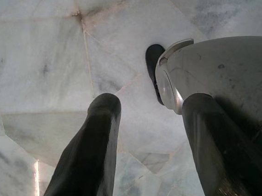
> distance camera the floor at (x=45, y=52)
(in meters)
0.599 m
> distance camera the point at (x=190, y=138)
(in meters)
0.086 m
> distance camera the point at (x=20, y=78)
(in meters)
0.631 m
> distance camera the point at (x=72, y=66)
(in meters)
0.602 m
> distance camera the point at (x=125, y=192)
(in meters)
0.697 m
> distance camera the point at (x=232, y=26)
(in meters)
0.522 m
